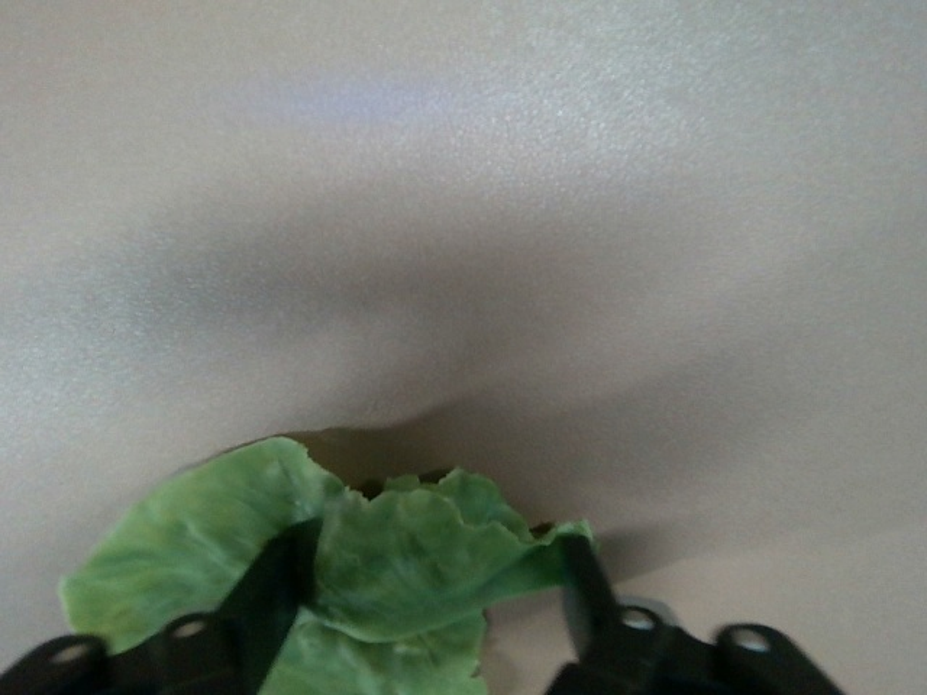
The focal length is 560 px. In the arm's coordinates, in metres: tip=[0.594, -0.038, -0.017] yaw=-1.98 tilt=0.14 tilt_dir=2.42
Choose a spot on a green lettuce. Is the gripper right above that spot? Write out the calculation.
Green lettuce: pixel (413, 561)
Spot straight below the gripper: (430, 553)
Gap right in the image: about 0.000 m
Gap up in the image: about 0.018 m
Image right, in the arm's axes = (cos(yaw), sin(yaw)) = (cos(-1.98), sin(-1.98)) = (-0.398, -0.917)
Image up, in the arm's axes = (-sin(yaw), cos(yaw)) = (0.917, -0.398)
Move = gap right * image right + gap up * image up = 0.000 * (-0.398, -0.917) + 0.018 * (0.917, -0.398) = (0.017, -0.007) m
New position = tip + move = (0.594, -0.038) + (0.017, -0.007) = (0.611, -0.045) m
Distance to move = sqrt(0.017^2 + (-0.007)^2) = 0.018 m
Lined up (within 0.02 m)? 0.018 < 0.02, so yes
